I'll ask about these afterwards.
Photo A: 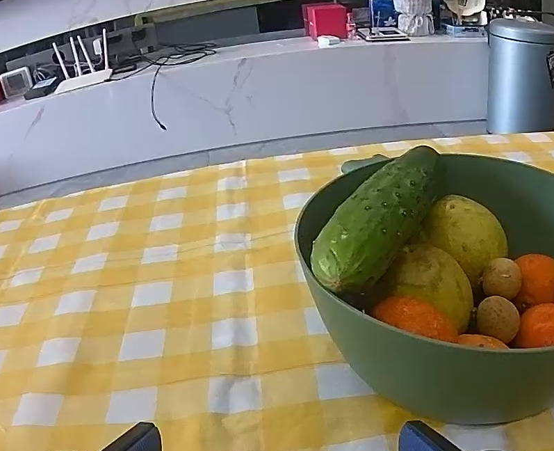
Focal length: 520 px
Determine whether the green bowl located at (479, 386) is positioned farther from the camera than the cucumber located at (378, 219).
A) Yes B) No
B
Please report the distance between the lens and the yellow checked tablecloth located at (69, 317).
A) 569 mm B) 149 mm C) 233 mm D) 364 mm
D
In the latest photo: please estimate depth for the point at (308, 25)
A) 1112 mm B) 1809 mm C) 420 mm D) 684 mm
B
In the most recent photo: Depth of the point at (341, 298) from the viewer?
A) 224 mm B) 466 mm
A
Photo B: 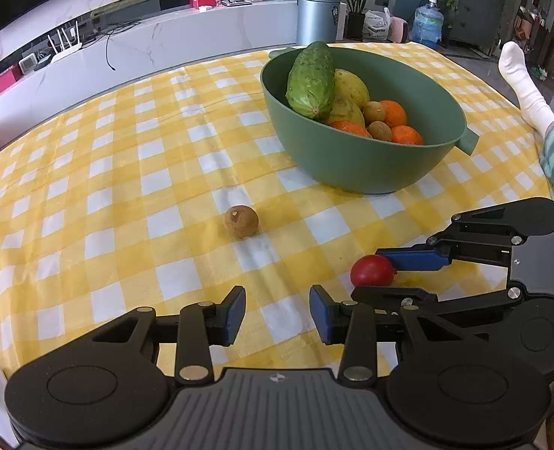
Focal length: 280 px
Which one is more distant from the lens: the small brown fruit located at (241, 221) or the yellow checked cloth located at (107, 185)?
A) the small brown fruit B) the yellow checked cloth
B
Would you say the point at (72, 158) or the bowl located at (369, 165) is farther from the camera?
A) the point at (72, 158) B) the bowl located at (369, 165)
A
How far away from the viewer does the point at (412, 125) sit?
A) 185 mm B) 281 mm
B
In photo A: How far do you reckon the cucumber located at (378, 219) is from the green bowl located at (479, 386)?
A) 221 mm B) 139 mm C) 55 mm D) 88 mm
D
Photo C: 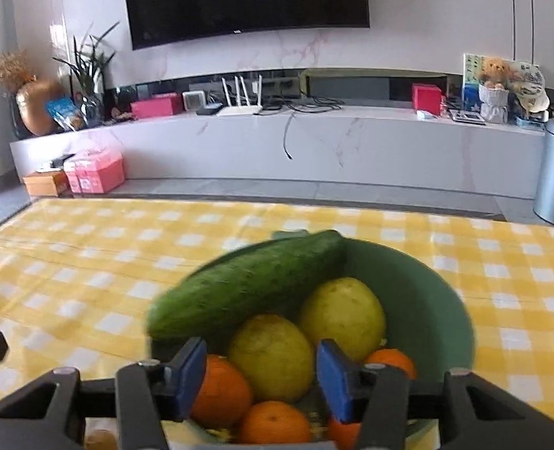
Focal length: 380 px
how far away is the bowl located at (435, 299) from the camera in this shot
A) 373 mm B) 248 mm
B
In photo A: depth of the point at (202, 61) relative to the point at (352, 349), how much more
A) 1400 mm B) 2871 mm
A
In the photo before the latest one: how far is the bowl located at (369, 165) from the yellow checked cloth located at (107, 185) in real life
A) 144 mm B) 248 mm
B
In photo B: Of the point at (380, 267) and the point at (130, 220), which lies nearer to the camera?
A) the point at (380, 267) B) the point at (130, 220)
A
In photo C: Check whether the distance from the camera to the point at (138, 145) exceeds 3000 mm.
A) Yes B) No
B
